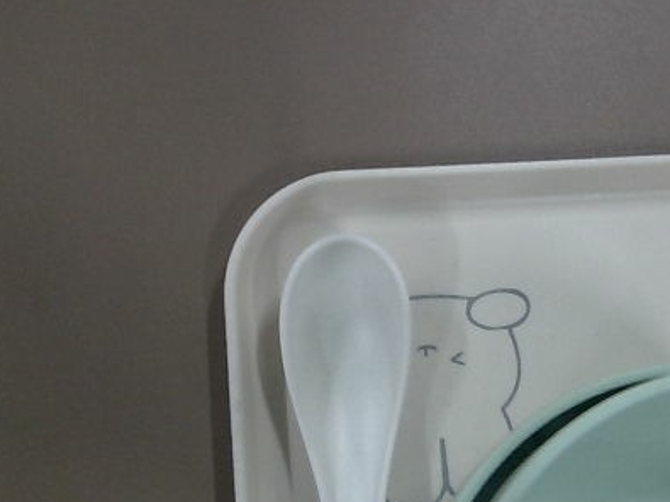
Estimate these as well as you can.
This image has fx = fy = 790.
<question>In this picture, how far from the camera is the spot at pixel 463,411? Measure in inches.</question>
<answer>~8.9 in</answer>
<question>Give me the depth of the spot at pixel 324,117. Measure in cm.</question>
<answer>~24.1 cm</answer>
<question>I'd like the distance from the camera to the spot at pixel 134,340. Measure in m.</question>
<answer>~0.226 m</answer>
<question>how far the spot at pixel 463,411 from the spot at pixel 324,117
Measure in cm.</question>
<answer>~9.7 cm</answer>
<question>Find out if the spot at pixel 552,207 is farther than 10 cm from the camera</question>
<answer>yes</answer>
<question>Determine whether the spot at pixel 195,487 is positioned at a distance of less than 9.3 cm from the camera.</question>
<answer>no</answer>
